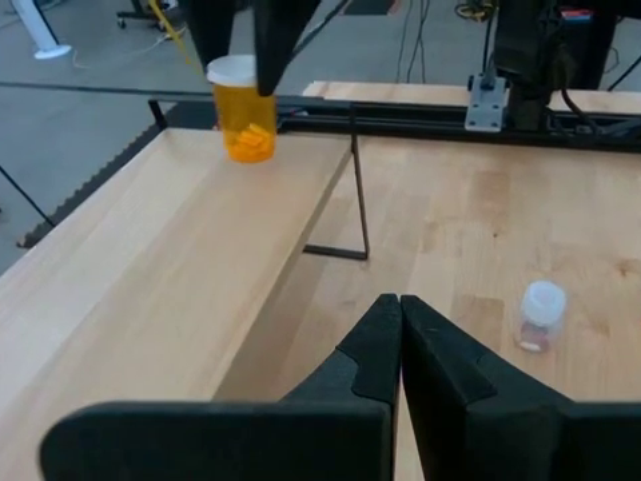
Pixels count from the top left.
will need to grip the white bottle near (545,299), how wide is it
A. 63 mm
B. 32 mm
B. 32 mm
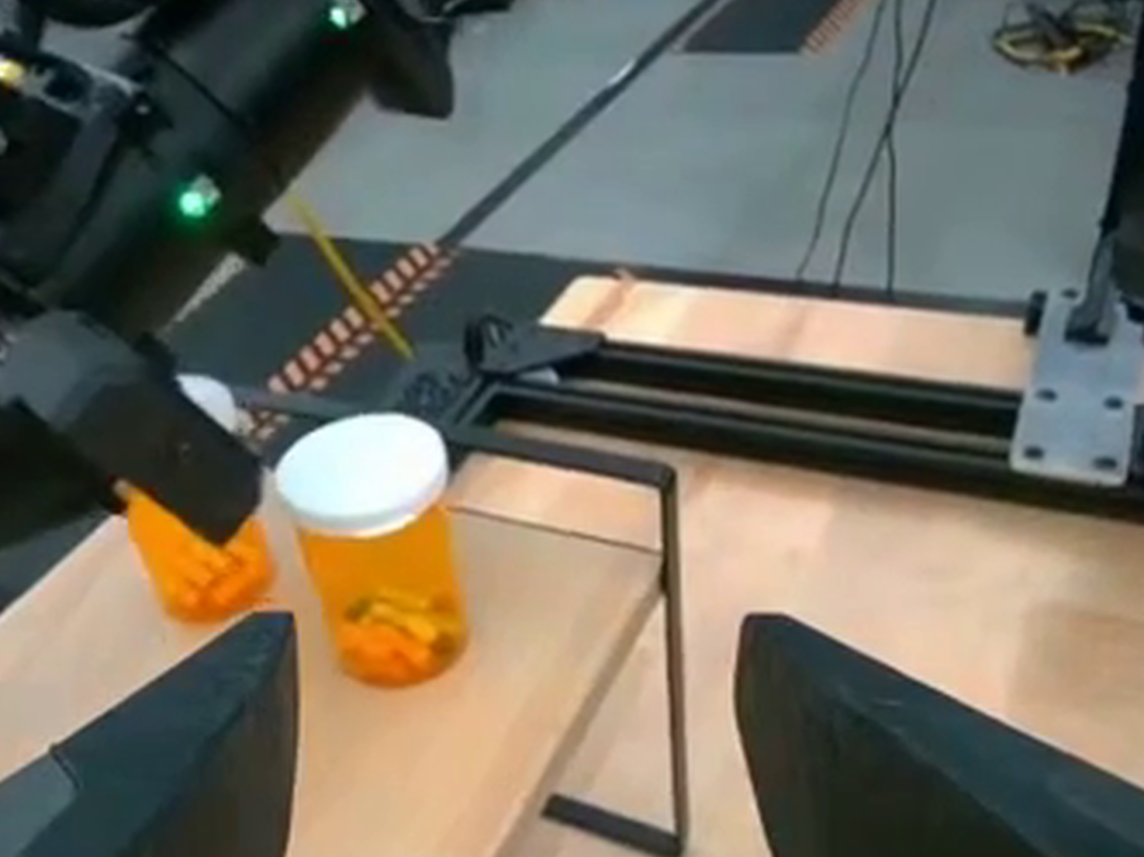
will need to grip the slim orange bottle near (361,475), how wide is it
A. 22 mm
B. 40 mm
B. 40 mm
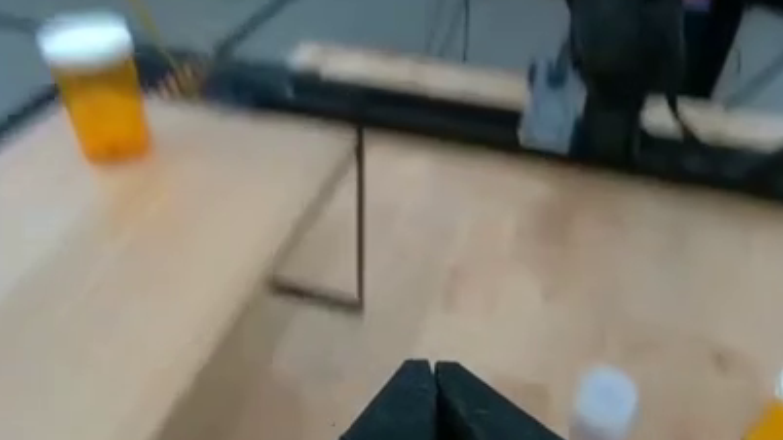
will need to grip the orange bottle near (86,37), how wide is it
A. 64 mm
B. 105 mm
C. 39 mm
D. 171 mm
C. 39 mm
